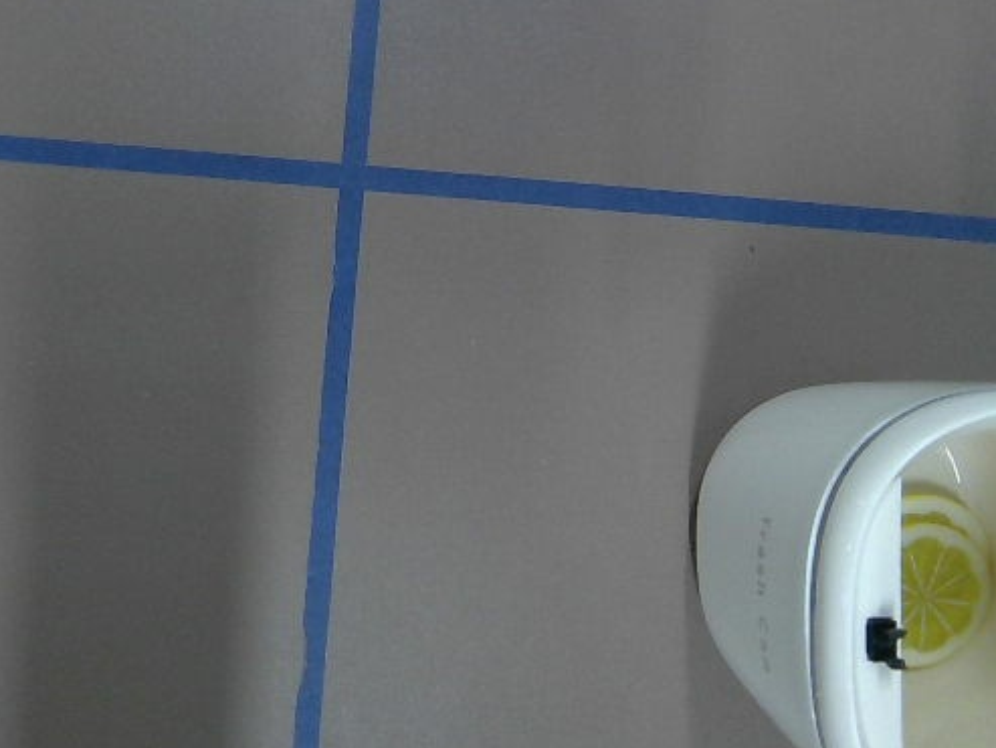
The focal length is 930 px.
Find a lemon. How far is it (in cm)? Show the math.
Position in the image: (946, 567)
Edges: (945, 524), (945, 658)
Size in pixels = 658 - 524 = 134 px
Physical size ≈ 5.2 cm
Distance = focal length * physical size / size in pixels = 930 * 5.2 / 134 = 36.1 cm
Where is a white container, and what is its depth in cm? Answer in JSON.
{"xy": [803, 488], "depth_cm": 27.2}
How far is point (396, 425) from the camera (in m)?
0.38
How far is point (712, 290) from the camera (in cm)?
38.0
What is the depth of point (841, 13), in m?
0.38
